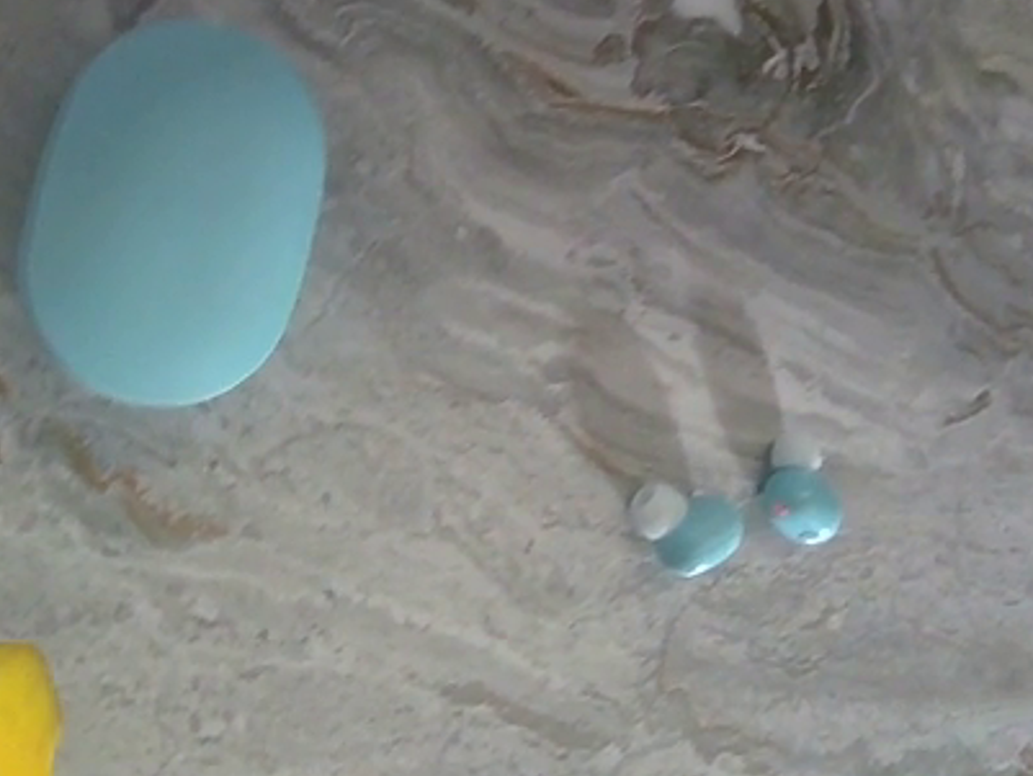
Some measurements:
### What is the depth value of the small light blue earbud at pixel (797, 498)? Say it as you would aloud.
twenty-four centimetres

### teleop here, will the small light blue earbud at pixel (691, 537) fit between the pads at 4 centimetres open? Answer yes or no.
yes

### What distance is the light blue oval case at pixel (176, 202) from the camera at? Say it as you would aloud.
fifteen centimetres

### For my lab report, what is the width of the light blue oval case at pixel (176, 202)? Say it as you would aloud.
four centimetres

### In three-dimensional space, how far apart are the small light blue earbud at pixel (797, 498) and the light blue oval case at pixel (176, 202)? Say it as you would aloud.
sixteen centimetres

